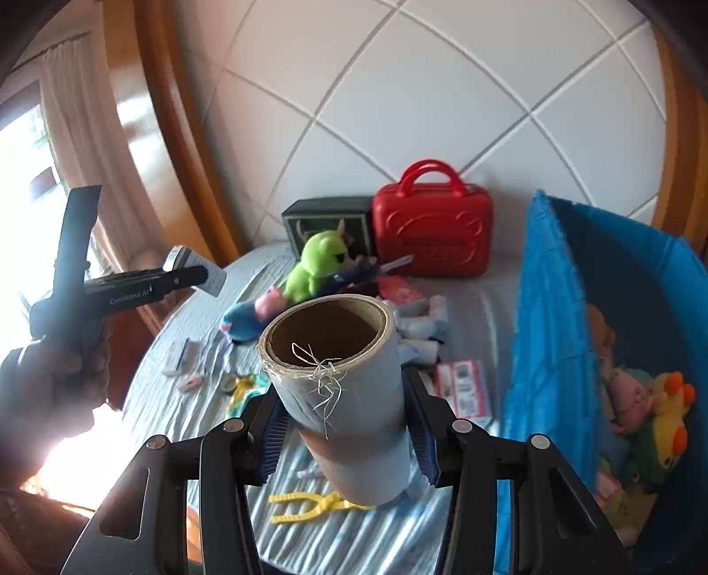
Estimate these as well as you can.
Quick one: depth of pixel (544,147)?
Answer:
42.8 centimeters
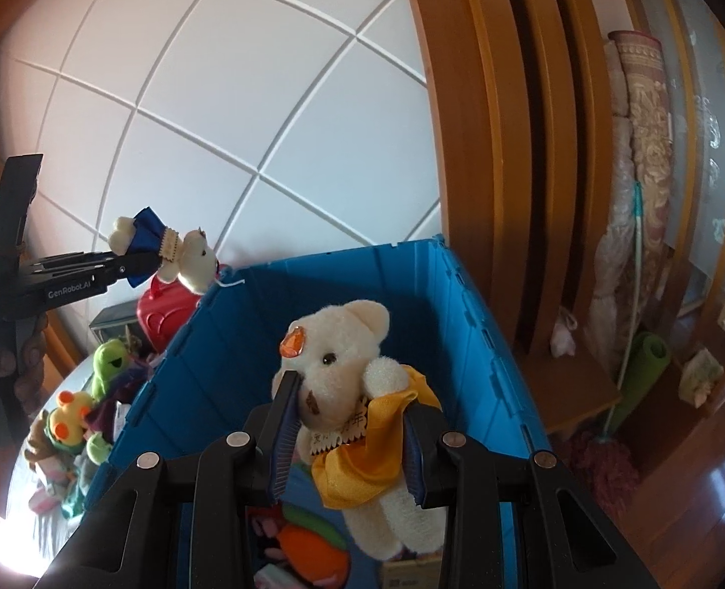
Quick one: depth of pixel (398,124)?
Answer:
66.2 centimeters
